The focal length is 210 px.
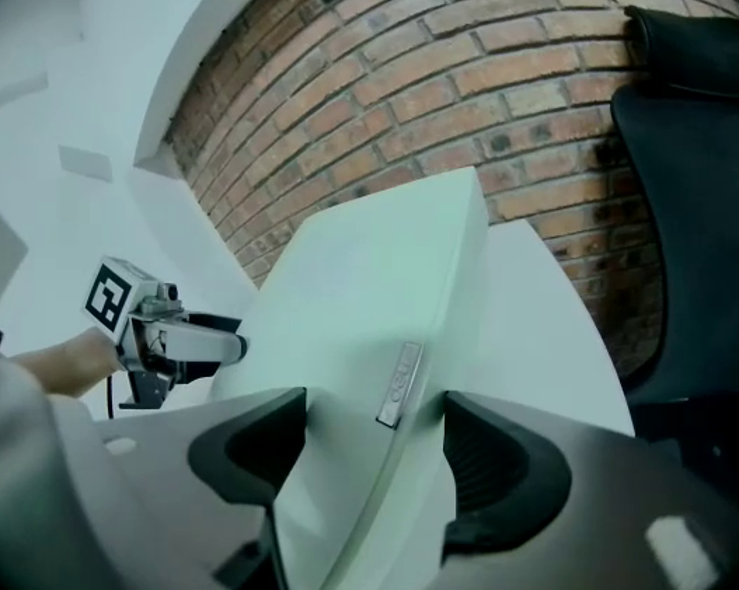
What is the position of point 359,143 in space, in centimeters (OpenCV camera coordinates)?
(-2.1, -29.5, 36.0)

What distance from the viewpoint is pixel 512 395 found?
14.4cm

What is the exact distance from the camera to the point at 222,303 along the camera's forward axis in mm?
672

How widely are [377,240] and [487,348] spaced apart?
0.157 meters

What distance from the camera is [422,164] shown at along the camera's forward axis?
1.147 feet

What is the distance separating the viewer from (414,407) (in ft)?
0.237

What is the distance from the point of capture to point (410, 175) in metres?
0.371

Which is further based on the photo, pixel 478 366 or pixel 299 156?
pixel 299 156

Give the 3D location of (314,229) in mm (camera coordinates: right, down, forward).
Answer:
(-46, -55, 171)

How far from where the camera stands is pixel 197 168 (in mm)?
520

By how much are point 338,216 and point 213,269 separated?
0.730m

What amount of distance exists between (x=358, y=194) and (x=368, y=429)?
17.54 inches

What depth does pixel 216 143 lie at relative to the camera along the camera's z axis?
44.4 centimetres

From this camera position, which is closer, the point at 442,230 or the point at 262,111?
the point at 442,230

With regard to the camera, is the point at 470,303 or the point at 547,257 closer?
the point at 470,303

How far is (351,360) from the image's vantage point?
9.7 cm

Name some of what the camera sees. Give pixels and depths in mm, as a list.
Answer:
- board (372, 285): 110 mm

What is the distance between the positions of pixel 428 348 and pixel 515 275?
0.241 metres
